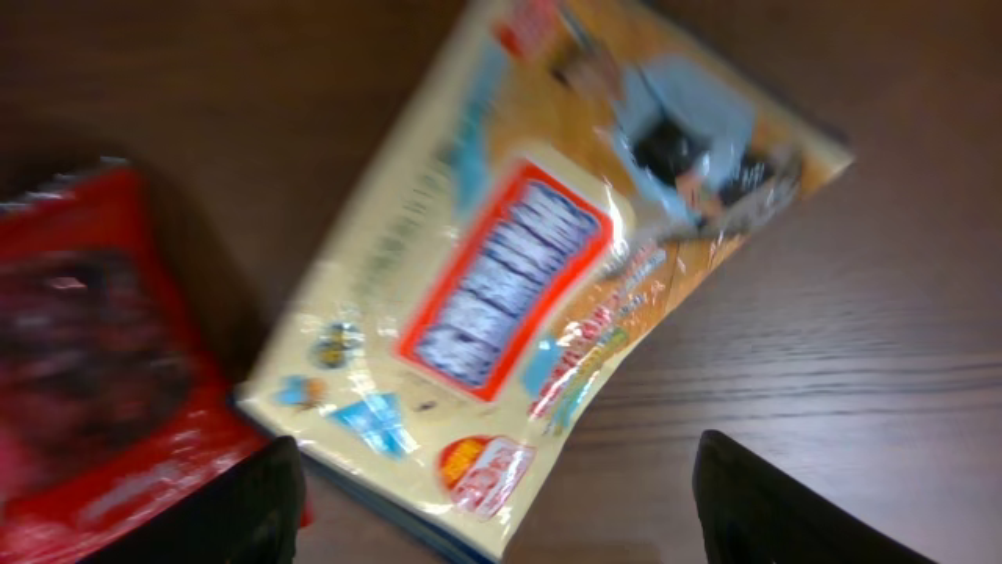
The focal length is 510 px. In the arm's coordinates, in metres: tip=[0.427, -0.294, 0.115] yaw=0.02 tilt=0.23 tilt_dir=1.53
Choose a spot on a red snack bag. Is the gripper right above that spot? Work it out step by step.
Red snack bag: pixel (122, 433)
Going straight down, the gripper lands at: (496, 321)
Error right in the image ≈ -0.140 m
Error up in the image ≈ -0.044 m
Image right, in the arm's axes = (cos(yaw), sin(yaw)) = (cos(0.02), sin(0.02)) = (1.000, 0.020)
Image up, in the arm's axes = (-sin(yaw), cos(yaw)) = (-0.020, 1.000)
Move = error right · image right + error up · image up = -0.140 · (1.000, 0.020) + (-0.044) · (-0.020, 1.000) = (-0.139, -0.047) m
Goal = tip + move = (0.427, -0.294) + (-0.139, -0.047) = (0.288, -0.341) m
Distance to move = √((-0.139)² + (-0.047)²) = 0.147 m
Lined up (within 0.02 m)? 0.147 ≥ 0.02, so no
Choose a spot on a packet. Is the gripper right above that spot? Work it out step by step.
Packet: pixel (589, 159)
Going straight down, the gripper lands at: (496, 321)
Error right in the image ≈ 0.030 m
Error up in the image ≈ 0.056 m
Image right, in the arm's axes = (cos(yaw), sin(yaw)) = (cos(0.02), sin(0.02)) = (1.000, 0.020)
Image up, in the arm's axes = (-sin(yaw), cos(yaw)) = (-0.020, 1.000)
Move = error right · image right + error up · image up = 0.030 · (1.000, 0.020) + 0.056 · (-0.020, 1.000) = (0.029, 0.057) m
Goal = tip + move = (0.427, -0.294) + (0.029, 0.057) = (0.456, -0.237) m
Distance to move = √(0.029² + 0.057²) = 0.064 m
Lined up (within 0.02 m)? 0.064 ≥ 0.02, so no
